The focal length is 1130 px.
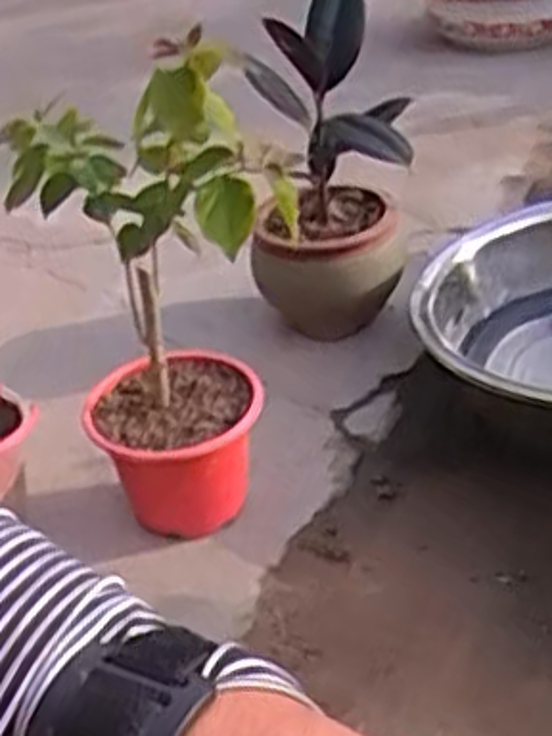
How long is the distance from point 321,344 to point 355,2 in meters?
0.356

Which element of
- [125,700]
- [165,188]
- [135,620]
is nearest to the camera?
[125,700]

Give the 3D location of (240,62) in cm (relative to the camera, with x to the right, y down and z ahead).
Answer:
(-3.9, -32.9, 127.7)

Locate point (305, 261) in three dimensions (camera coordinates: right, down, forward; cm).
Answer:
(3.2, -11.4, 125.6)

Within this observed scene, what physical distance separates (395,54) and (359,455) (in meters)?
1.084

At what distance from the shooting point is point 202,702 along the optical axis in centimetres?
24.5

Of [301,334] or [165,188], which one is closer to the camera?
[165,188]

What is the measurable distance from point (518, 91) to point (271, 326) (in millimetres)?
715

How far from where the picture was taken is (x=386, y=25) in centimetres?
204.6

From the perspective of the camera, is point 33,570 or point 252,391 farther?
point 252,391

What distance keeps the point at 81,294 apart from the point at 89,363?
0.090 metres

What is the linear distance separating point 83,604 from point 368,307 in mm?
971

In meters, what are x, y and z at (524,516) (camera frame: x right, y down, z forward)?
(0.231, 0.139, 1.047)

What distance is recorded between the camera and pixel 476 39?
194.7cm

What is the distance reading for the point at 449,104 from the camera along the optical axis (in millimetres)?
1888

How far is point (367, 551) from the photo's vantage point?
1048mm

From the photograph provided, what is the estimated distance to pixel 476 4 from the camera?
2004 millimetres

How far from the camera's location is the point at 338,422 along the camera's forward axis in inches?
46.59

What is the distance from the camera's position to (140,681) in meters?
0.247

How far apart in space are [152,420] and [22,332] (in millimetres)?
594

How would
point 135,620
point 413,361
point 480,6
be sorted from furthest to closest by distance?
point 480,6 > point 413,361 > point 135,620

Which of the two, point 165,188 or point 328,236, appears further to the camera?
point 328,236

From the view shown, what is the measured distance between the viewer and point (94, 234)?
1456mm
